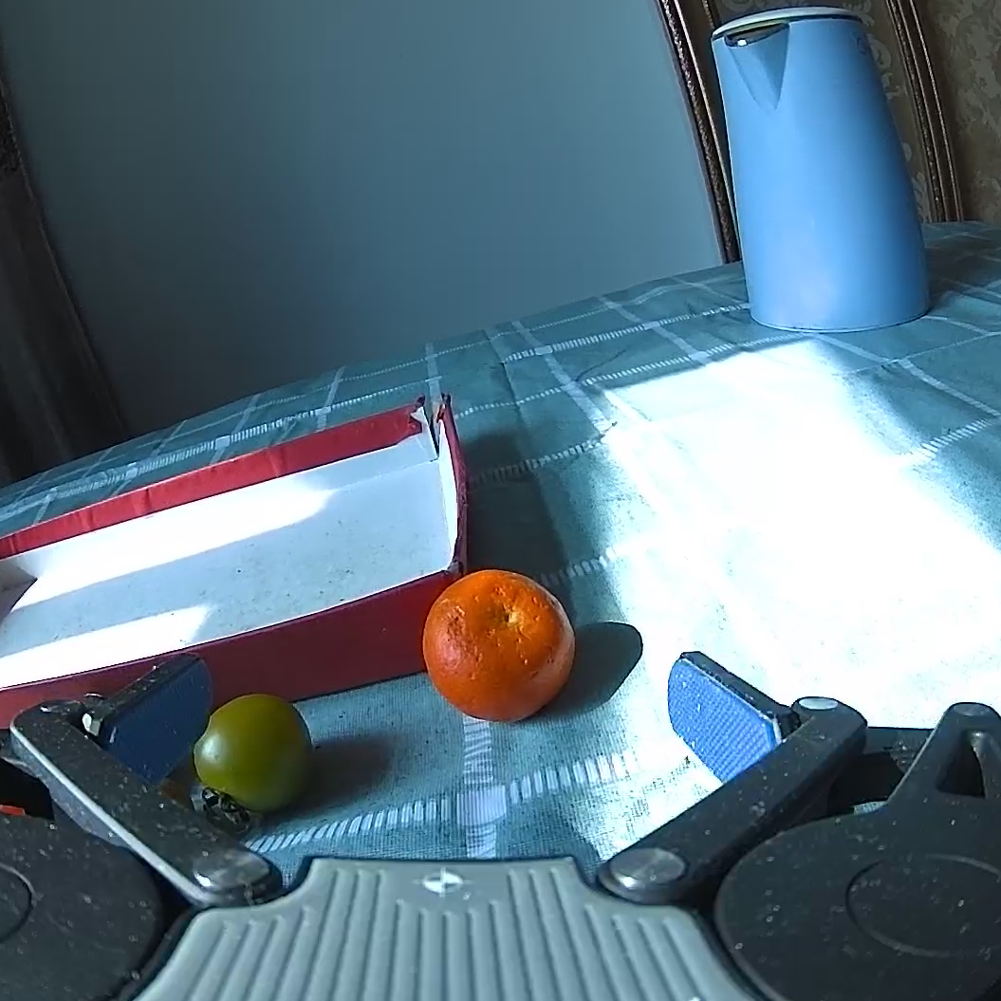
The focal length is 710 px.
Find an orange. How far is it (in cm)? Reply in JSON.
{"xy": [498, 643], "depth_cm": 19.3}
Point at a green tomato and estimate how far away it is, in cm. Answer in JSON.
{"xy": [251, 750], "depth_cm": 18.5}
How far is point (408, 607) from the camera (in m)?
0.224
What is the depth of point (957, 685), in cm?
14.7
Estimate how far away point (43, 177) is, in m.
1.231
